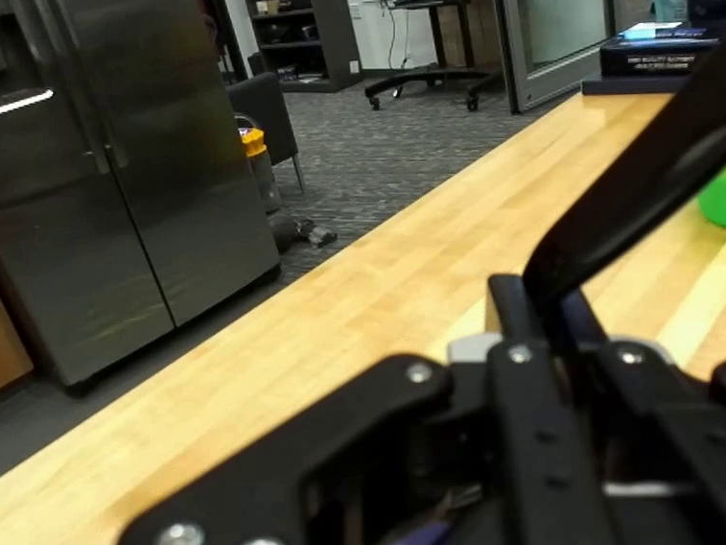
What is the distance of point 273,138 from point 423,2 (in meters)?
1.90

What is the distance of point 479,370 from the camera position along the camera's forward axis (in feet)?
0.42

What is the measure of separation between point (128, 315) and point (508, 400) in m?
2.62

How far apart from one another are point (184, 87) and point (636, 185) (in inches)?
102.66

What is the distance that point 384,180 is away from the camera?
3.73 metres

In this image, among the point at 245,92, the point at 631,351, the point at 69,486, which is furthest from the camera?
the point at 245,92

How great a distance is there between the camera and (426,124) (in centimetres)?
450.6

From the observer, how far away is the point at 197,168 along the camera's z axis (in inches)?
104.61

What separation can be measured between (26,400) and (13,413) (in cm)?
6.2

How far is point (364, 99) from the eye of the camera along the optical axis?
5.46m

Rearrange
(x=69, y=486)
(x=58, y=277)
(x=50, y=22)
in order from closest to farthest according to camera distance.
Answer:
(x=69, y=486), (x=50, y=22), (x=58, y=277)

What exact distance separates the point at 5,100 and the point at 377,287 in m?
1.99

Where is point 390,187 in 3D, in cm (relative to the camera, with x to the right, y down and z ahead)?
(14.6, -43.9, 361.5)

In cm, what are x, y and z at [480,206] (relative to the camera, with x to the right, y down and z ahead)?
(11.6, -6.5, 68.9)

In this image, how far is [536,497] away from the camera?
0.272 feet

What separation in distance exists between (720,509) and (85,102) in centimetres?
249.3

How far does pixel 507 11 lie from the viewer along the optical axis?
13.553 ft

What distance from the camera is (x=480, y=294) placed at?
53.8 cm

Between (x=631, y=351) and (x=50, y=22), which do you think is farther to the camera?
(x=50, y=22)

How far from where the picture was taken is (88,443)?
1.589 ft

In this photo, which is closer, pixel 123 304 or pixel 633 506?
pixel 633 506

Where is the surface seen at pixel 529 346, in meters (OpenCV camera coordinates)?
(0.030, 0.014, 0.127)

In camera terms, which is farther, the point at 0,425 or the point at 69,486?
the point at 0,425
